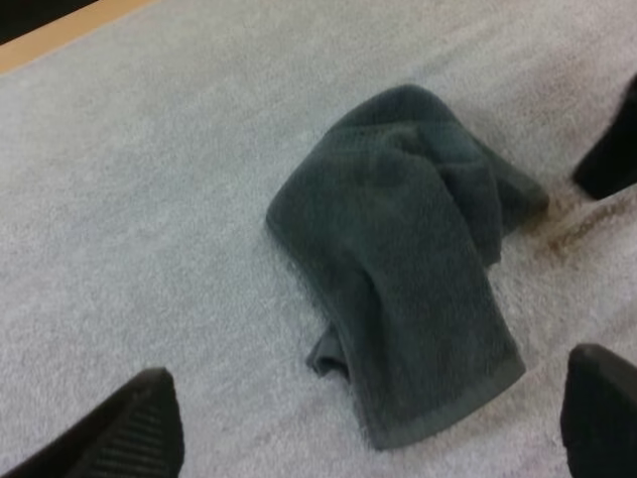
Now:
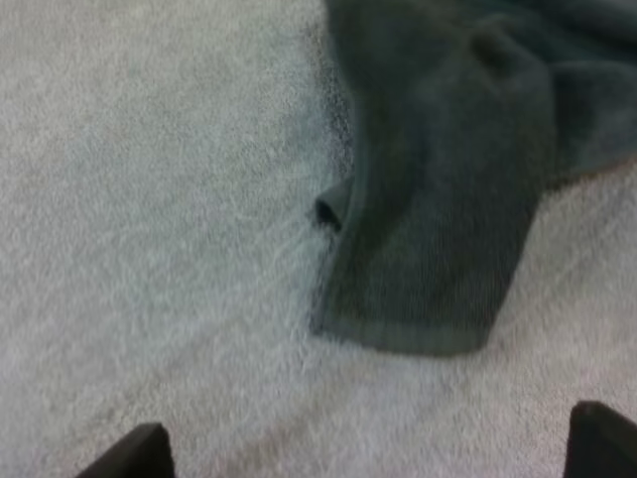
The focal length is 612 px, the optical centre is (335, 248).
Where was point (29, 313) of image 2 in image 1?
[210, 356]
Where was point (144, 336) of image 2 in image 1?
[293, 381]
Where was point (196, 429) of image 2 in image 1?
[330, 460]
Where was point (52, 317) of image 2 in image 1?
[226, 361]
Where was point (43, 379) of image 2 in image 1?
[215, 408]
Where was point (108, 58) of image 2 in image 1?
[282, 173]
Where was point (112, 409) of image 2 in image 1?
[265, 437]
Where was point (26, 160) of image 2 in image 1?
[217, 244]
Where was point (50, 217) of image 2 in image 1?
[231, 286]
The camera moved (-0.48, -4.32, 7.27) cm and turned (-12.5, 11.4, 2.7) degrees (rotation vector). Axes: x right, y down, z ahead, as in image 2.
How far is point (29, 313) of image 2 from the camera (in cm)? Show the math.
Same point in image 1: (210, 356)
Lens distortion: small
Without the rotation = (210, 356) rotated by (12.5, -11.4, -2.7) degrees = (81, 232)
Parallax in y = 232 − 313 = -81 px
Pixels from centre = 232 − 248 = -16 px
Depth = (focal length × move down − pixels from centre × move ahead) / parallax = (612 × (-4.32) − (-16) × 7.27) / (-81) = (-2643.84 − (-116.32)) / (-81) = -2527.52 / (-81) = 31.2 cm
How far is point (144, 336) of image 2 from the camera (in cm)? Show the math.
Same point in image 1: (293, 381)
Lens distortion: small
Without the rotation = (293, 381) rotated by (12.5, -11.4, -2.7) degrees = (173, 252)
Parallax in y = 252 − 336 = -84 px
Pixels from centre = 252 − 248 = 4 px
Depth = (focal length × move down − pixels from centre × move ahead) / parallax = (612 × (-4.32) − 4 × 7.27) / (-84) = (-2643.84 − 29.08) / (-84) = -2672.92 / (-84) = 31.8 cm
